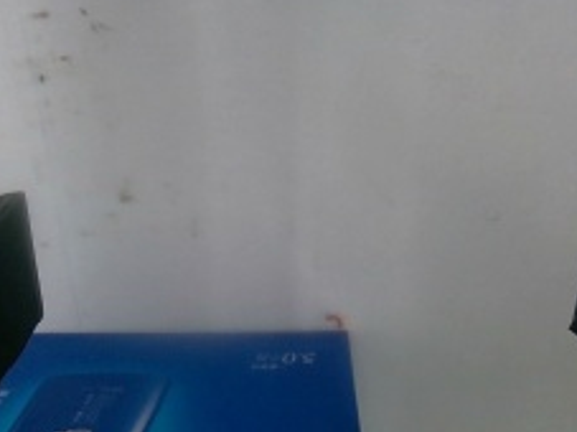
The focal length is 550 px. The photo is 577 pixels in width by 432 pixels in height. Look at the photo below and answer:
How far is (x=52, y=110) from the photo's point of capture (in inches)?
11.17

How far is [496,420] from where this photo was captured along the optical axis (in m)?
0.340

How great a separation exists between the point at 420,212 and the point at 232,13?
5.56 inches

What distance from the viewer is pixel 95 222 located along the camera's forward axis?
0.304 metres

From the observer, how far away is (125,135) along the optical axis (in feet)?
0.944

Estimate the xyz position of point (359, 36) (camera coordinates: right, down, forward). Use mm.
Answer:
(34, -88, 270)

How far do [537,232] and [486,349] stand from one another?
0.241 ft

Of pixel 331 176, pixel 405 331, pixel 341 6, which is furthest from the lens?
pixel 405 331

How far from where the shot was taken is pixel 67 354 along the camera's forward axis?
0.303 m

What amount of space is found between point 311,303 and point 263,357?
0.042 meters

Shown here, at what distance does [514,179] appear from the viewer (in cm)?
29.2

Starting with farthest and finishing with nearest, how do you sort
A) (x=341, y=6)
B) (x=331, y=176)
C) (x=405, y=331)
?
(x=405, y=331) > (x=331, y=176) > (x=341, y=6)

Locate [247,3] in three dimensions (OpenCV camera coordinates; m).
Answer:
(-0.020, -0.104, 0.266)

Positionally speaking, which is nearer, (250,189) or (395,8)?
(395,8)

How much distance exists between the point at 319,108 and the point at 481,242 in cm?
11.4

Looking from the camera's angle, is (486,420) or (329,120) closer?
(329,120)

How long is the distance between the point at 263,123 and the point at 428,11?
0.097m

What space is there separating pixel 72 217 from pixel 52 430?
0.373 ft

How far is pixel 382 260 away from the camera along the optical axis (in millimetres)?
308

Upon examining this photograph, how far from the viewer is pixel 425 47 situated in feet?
0.890

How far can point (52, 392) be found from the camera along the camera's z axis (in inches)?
10.63

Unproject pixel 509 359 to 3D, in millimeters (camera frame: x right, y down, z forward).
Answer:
(125, 82, 327)
